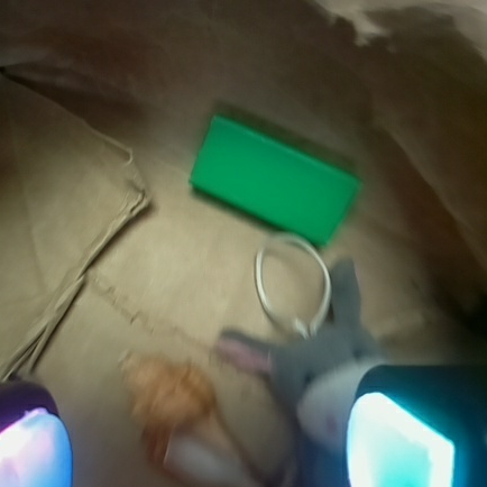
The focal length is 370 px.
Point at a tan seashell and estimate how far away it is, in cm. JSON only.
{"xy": [175, 410], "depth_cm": 11.9}
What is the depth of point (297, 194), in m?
0.14
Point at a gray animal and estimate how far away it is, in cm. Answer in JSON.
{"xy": [325, 364], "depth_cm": 11.5}
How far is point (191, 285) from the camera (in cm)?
15.2
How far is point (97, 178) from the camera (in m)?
0.15
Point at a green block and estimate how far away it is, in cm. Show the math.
Location: (275, 178)
Edge pixels: (201, 148), (346, 214)
Size in pixels = sqrt((346 - 201)^2 + (214 - 148)^2) = 159 px
True size: about 6.0 cm
Depth = focal length * true size / size in pixels = 370 * 6.0 / 159 = 14.0 cm
